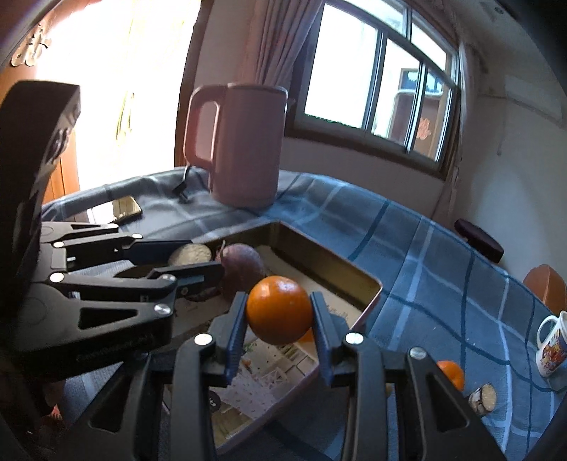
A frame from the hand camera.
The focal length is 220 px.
Tell me the distance from the camera to point [167, 359]. Use m. Roughly is fine.
0.07 m.

Estimate depth: point [425, 157]. Use m. Roughly is fine.
1.57 m.

Estimate how far from the lens point [114, 185] is. Use m. Roughly is fine.
0.33 m.

At what distance from the camera does point [372, 323] appear? Use m. Roughly is fine.
0.20 m.

Relative to point [389, 327], how far back does point [220, 206] sit? Use m. Roughly is fine.
0.18 m.

